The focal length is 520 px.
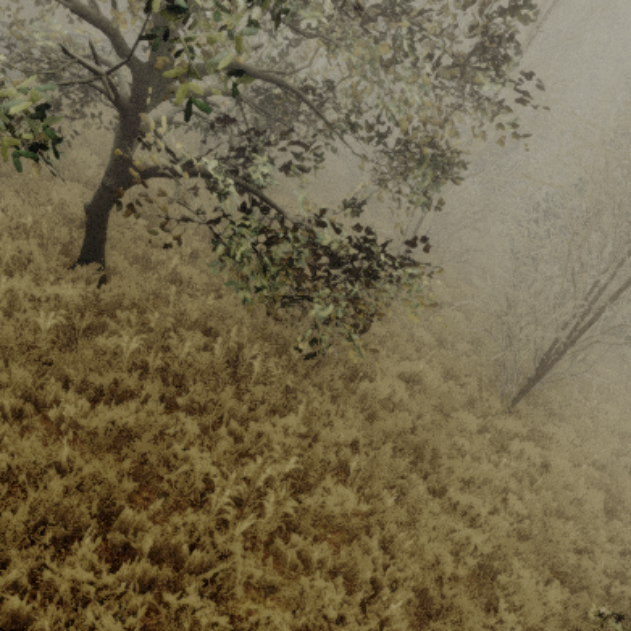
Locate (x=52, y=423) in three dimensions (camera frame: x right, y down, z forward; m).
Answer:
(-3.03, 1.27, 6.12)

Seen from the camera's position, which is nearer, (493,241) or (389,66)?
(389,66)

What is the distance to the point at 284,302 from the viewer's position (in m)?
7.12

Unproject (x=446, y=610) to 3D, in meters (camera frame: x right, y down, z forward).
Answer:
(1.54, 3.46, 5.79)

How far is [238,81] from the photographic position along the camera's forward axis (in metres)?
3.23

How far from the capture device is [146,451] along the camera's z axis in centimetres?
559

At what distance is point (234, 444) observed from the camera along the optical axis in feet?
22.7

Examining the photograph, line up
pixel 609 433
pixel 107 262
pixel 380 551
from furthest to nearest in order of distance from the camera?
pixel 609 433 → pixel 107 262 → pixel 380 551

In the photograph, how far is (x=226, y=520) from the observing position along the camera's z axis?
18.7 feet

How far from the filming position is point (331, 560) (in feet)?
18.1

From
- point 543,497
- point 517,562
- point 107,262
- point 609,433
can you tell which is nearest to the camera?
point 517,562

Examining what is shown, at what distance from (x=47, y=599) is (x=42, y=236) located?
6349 mm

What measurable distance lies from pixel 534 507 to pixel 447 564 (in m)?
2.72

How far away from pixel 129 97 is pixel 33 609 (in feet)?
21.4

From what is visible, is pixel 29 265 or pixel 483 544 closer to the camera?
pixel 483 544

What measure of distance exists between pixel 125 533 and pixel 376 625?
2.69 m

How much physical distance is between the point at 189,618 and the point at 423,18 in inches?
275

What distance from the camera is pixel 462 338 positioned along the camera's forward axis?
497 inches

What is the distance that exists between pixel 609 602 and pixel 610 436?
17.3 ft

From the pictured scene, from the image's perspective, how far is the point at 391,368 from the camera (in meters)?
9.64

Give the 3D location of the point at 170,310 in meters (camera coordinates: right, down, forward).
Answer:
(-2.25, -0.05, 8.27)

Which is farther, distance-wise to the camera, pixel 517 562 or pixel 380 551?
pixel 517 562

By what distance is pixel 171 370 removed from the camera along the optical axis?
7.30 metres
